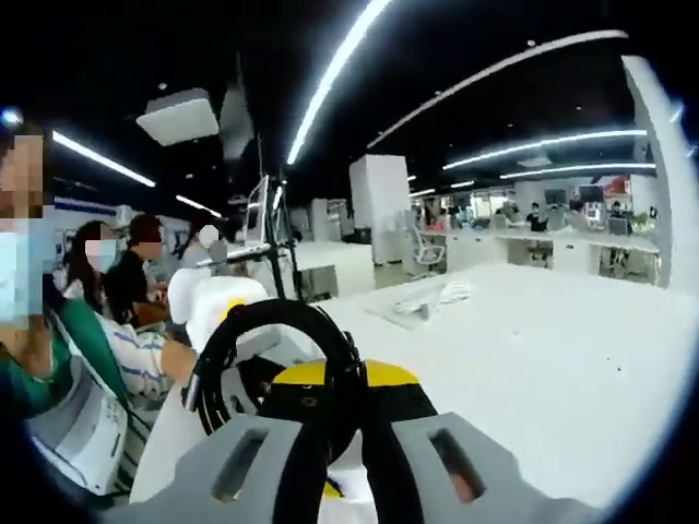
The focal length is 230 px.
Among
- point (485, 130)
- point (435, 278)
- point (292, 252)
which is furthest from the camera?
point (485, 130)

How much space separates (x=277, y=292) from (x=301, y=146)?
4.095 m

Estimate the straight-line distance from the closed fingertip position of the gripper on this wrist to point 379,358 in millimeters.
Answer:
250

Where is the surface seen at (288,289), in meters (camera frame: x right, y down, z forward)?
(-0.518, 0.257, 2.035)

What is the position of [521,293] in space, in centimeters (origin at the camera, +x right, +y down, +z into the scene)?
(47.3, 8.6, 49.1)

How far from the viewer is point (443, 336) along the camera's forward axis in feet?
1.247

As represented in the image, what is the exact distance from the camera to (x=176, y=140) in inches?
89.66

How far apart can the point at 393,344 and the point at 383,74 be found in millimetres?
2890

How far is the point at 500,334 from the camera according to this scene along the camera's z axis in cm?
33.6

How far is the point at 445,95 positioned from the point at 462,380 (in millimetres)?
3345

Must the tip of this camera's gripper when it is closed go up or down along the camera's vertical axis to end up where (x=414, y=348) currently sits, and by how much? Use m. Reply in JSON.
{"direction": "down", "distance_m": 0.093}

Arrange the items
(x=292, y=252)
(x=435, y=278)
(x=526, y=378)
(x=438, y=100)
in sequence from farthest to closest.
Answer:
(x=438, y=100)
(x=292, y=252)
(x=435, y=278)
(x=526, y=378)

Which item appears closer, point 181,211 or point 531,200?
point 531,200

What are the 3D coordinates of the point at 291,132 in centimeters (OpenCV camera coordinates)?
(-94.6, -220.6, 345.0)

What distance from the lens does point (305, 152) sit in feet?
14.822

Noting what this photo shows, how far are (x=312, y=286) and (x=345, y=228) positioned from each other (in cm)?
319.3

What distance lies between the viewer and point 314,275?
240.5 cm

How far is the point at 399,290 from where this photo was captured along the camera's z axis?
704mm

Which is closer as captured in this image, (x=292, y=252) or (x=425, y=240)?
(x=292, y=252)

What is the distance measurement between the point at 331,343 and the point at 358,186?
5048 mm

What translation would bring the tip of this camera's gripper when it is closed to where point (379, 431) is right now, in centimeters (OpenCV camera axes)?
(-0.1, 0.0, -6.8)

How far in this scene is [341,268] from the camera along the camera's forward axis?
220.3cm

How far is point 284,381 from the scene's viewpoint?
85 mm

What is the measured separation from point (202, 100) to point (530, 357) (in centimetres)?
297.6

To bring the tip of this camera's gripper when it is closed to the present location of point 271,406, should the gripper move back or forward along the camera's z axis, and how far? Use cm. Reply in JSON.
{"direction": "back", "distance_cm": 6.0}

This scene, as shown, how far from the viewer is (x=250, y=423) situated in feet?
0.180

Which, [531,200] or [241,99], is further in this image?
[531,200]
